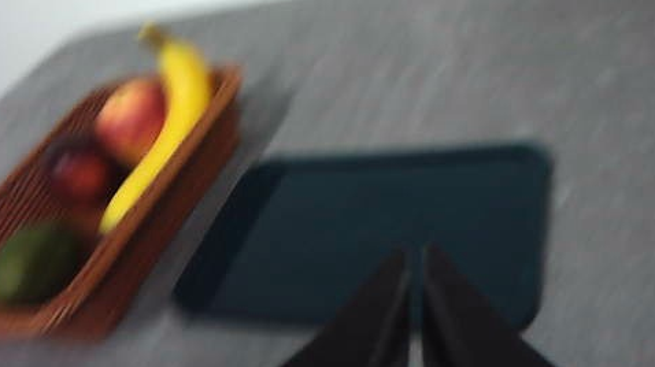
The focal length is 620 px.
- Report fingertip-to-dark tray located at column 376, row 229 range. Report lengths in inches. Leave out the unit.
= 13.0
